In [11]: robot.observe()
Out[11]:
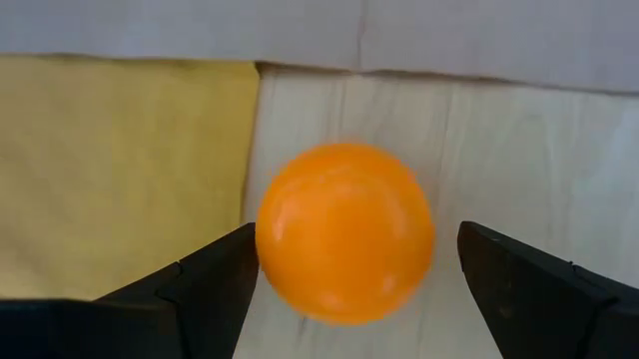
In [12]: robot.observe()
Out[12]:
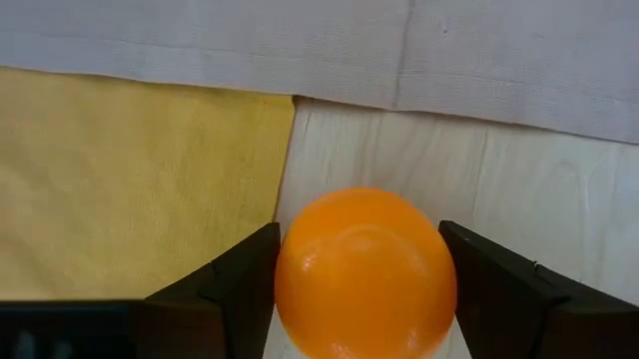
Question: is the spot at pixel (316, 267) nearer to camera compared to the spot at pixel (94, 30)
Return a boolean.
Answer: true

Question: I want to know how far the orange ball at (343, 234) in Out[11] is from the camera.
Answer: roughly 0.083 meters

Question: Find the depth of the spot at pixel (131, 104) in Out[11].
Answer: roughly 0.120 meters

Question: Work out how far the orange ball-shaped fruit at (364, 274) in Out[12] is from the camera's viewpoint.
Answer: roughly 0.081 meters

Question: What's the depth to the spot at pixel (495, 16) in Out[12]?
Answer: roughly 0.118 meters

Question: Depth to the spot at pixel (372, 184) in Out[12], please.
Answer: roughly 0.120 meters

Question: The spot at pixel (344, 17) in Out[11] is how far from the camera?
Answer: roughly 0.121 meters

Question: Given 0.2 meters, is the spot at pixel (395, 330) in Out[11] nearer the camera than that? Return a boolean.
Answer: true

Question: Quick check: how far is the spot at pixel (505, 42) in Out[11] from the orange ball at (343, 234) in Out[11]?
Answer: roughly 0.096 meters

